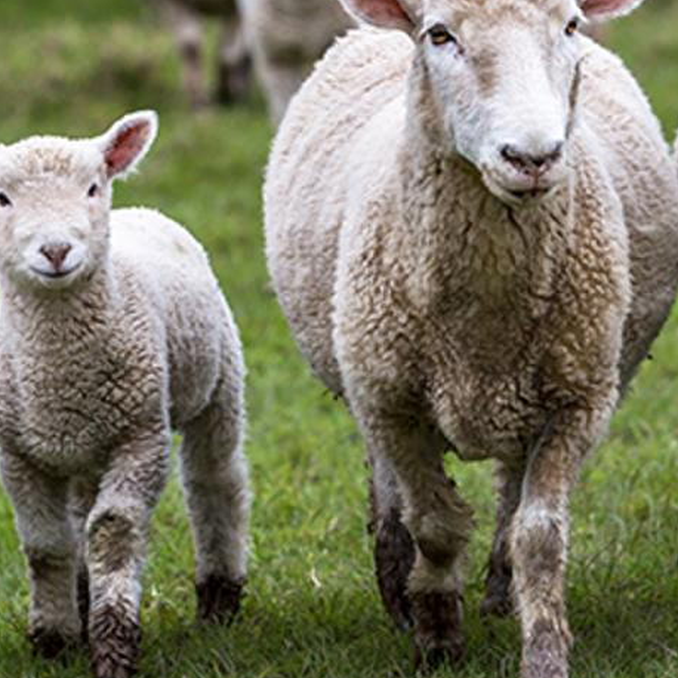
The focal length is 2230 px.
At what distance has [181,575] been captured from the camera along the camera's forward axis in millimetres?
6971

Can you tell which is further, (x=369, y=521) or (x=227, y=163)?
(x=227, y=163)

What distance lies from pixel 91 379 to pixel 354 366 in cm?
74

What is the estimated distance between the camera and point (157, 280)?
6.23 metres

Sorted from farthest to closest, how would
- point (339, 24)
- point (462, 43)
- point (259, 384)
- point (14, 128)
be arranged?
point (14, 128) → point (339, 24) → point (259, 384) → point (462, 43)

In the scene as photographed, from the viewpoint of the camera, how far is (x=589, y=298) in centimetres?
541

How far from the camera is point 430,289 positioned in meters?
5.41

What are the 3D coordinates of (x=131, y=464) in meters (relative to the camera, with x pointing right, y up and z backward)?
(-0.54, -0.33, -5.80)

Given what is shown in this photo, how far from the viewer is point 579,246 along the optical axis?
17.8 ft

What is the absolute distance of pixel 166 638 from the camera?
244 inches

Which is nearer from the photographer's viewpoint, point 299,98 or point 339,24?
point 299,98

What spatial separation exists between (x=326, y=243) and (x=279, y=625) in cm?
107

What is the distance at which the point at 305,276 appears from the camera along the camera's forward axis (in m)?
6.31

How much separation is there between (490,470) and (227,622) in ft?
6.28

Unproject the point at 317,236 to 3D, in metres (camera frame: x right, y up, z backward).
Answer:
(-0.06, 0.29, -6.20)

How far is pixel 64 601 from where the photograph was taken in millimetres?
6007

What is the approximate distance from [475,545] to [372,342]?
1.84 meters

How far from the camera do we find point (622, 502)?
7.32 metres

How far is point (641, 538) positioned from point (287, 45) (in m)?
5.76

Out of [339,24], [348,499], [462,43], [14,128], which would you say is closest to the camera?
[462,43]

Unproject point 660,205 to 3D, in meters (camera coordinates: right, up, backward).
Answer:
(0.89, 0.37, -6.15)

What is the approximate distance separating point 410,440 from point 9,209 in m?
1.20

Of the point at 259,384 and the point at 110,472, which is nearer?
the point at 110,472
